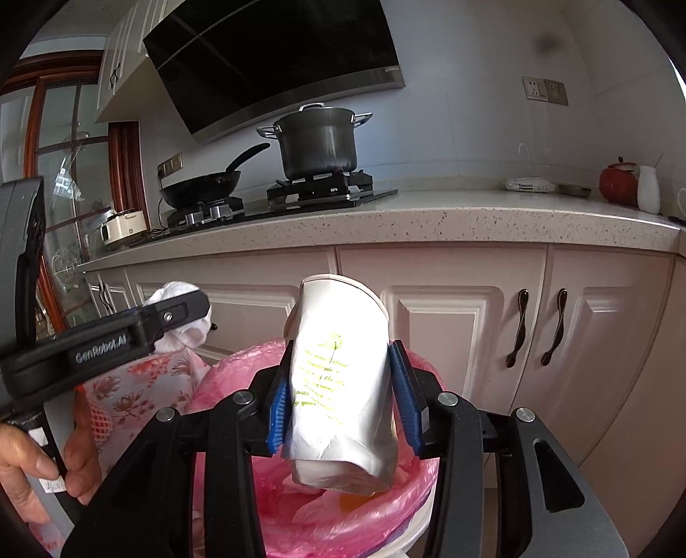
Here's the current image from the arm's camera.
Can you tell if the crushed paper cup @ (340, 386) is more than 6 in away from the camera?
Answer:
no
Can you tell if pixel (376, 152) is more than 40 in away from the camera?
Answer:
no
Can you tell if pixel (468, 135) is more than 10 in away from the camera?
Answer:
yes
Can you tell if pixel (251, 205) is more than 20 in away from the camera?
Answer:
yes
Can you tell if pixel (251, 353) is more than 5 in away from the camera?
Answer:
yes
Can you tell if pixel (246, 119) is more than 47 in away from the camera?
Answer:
no
